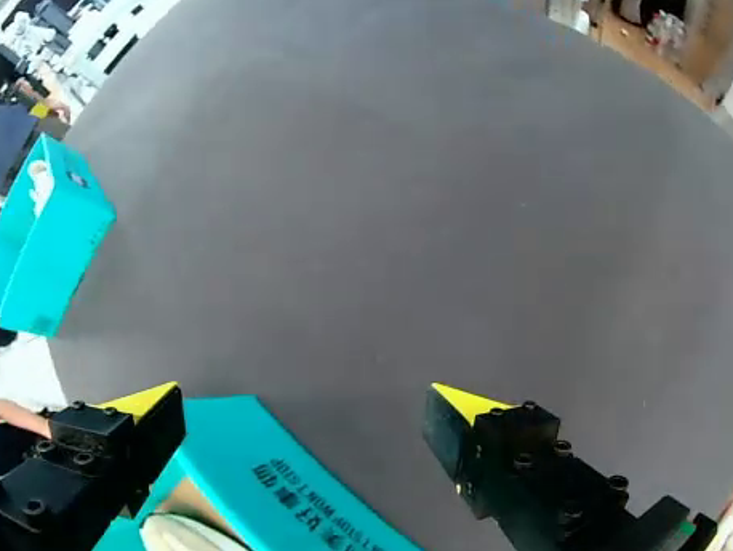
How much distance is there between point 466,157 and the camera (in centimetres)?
32.8

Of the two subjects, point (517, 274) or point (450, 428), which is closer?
point (450, 428)

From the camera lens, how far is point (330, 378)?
0.309m

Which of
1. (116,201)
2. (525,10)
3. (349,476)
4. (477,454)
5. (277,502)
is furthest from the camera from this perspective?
(116,201)

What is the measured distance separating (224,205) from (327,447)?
1.015 feet

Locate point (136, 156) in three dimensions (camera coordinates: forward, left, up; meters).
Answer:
(0.493, 0.418, 0.223)

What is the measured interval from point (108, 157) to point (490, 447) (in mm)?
791

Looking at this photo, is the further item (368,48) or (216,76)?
(216,76)

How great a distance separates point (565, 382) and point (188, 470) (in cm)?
30.4

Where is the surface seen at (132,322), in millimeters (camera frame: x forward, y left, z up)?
(393, 327, -72)

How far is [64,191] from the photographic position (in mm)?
357

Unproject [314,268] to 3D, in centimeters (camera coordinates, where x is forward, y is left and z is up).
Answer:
(34.1, 5.3, 0.7)

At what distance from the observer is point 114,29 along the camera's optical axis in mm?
2205

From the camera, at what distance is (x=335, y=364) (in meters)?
0.311

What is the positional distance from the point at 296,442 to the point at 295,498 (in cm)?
8.4

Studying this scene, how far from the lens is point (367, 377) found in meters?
0.301

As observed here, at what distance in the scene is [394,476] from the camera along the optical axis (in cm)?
27.0

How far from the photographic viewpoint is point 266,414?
305 millimetres

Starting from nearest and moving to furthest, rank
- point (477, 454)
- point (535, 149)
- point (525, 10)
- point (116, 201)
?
point (477, 454)
point (535, 149)
point (525, 10)
point (116, 201)

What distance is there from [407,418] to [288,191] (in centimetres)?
27.3

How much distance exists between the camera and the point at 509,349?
27.6cm

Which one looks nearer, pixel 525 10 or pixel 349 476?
pixel 349 476

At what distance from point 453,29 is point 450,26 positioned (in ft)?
0.034
